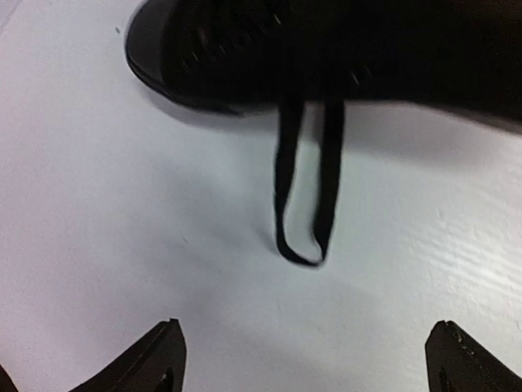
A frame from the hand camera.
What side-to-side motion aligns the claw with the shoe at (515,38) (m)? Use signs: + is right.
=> 0.057
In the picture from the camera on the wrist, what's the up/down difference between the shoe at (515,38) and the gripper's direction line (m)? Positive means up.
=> 0.086
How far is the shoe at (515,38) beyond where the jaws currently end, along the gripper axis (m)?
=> 0.025
